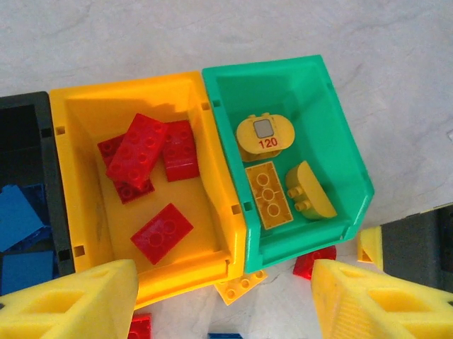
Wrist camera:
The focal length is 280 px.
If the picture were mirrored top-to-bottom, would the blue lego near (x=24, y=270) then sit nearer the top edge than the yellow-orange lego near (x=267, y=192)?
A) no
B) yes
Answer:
B
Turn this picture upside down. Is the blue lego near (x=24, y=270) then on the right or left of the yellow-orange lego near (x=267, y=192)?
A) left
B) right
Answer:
B
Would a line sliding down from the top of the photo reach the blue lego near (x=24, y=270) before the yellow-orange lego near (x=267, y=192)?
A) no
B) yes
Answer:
A
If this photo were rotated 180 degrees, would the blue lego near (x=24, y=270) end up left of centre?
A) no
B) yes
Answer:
A
